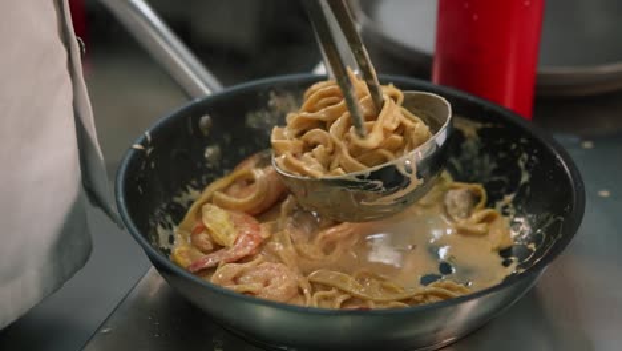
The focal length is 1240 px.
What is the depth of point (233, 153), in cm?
84.9
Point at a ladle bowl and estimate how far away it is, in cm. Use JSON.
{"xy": [382, 177], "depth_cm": 71.6}
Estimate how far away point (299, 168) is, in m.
0.733
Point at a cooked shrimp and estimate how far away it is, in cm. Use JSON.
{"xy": [259, 279], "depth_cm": 71.9}
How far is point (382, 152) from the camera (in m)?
0.736
